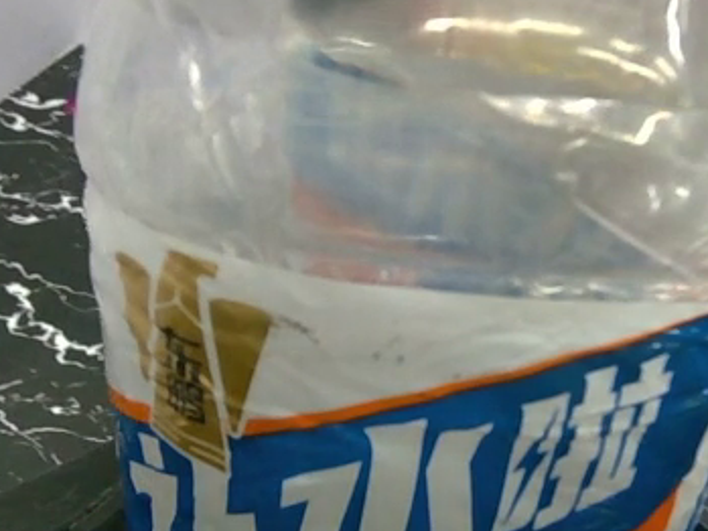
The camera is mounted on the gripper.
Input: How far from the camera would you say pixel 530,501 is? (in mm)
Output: 69
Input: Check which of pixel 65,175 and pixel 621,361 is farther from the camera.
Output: pixel 65,175
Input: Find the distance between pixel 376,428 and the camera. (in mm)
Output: 67
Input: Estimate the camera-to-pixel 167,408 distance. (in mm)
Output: 71
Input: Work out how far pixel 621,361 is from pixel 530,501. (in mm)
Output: 15
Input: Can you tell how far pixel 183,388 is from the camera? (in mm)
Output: 70
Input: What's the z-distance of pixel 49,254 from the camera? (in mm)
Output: 685
